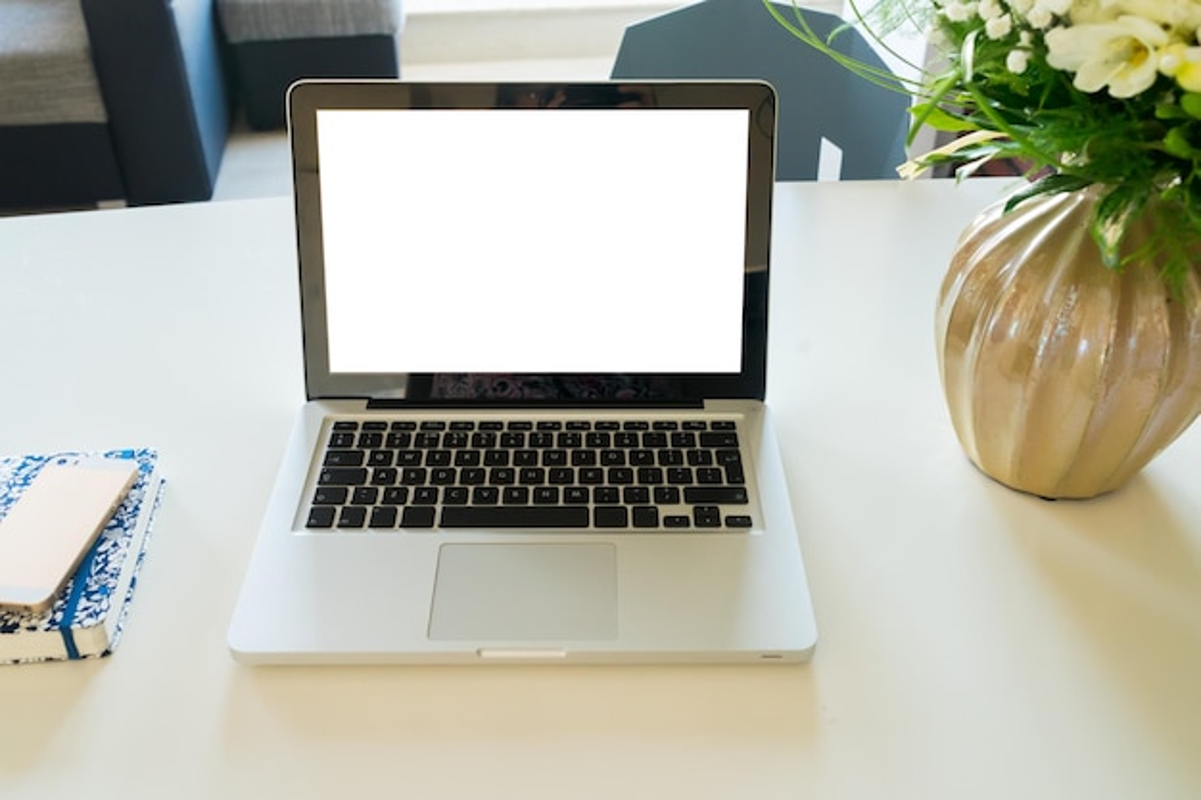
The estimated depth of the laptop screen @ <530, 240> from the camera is 111.5 cm.
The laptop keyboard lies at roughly 106.2 cm from the camera.
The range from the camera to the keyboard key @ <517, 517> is 103.4 cm.
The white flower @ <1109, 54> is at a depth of 86.6 cm.
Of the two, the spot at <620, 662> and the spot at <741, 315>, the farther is the spot at <741, 315>.
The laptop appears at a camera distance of 112.3 cm.
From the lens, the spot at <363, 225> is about 110.4 cm away.
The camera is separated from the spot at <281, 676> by 94.7 cm.
